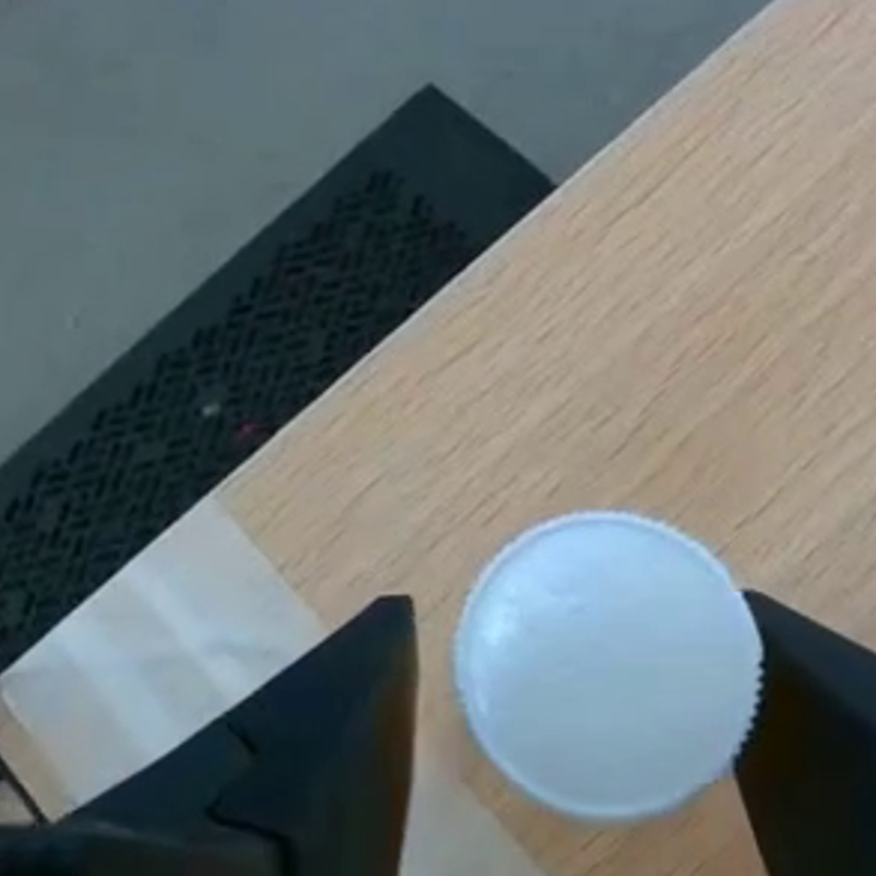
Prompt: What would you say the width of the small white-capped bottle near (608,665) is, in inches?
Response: 1.0 inches

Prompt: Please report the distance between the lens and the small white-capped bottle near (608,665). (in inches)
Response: 3.1 inches

